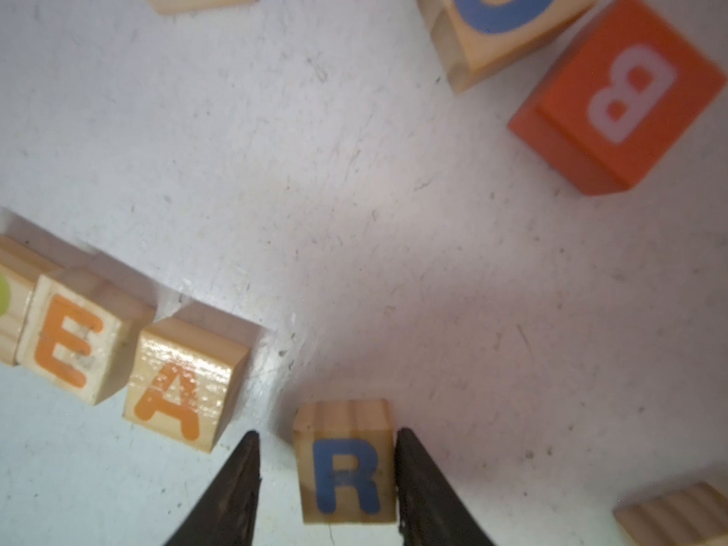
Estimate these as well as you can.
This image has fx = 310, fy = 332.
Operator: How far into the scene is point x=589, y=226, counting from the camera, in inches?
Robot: 3.8
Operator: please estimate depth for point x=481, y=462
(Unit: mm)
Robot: 107
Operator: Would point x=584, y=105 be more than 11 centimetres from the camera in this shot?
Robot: nope
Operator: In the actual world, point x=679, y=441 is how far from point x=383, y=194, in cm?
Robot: 11.6
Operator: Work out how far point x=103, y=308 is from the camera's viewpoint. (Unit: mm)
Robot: 83
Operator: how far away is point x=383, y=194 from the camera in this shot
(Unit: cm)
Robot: 9.4
